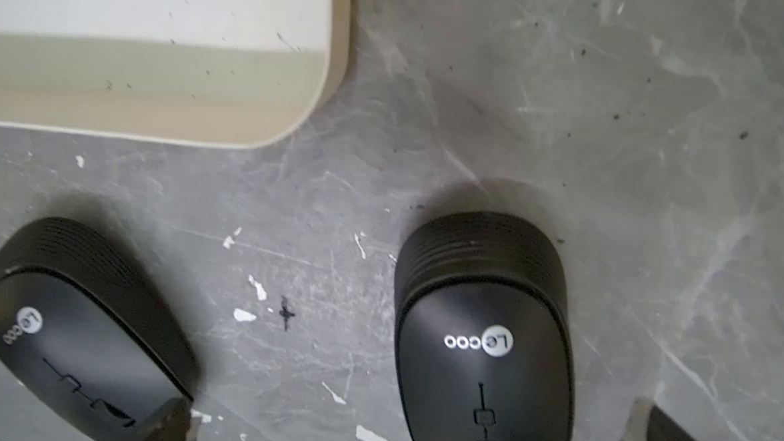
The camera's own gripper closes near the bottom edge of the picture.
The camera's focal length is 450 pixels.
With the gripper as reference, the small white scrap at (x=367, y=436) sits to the left.
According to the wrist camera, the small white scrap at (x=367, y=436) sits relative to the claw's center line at 0.089 m down.
